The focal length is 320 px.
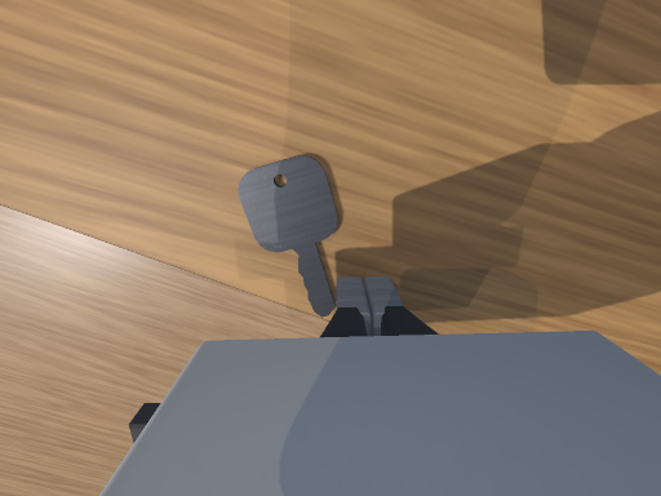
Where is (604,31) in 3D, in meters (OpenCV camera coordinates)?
(0.078, -0.061, 0.092)

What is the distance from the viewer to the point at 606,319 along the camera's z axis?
12.4 centimetres

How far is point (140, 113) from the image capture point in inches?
3.74

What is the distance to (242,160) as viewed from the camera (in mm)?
101

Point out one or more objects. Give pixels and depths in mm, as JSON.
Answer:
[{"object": "key", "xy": [293, 217], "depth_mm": 104}]

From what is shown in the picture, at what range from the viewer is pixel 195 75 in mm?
92

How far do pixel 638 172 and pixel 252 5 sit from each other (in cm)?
12.9

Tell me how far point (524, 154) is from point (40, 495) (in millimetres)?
242

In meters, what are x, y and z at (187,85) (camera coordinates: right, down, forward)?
(-0.041, -0.047, 0.093)

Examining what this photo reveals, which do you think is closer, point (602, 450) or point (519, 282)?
point (602, 450)

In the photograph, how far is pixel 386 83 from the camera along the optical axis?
9.4 cm

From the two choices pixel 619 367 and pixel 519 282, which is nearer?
pixel 619 367

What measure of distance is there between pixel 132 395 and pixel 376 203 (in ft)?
0.399

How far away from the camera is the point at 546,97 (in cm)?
9.7

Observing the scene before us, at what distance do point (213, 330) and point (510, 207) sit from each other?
0.371 ft

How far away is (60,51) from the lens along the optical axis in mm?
89

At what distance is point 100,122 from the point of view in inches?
3.76
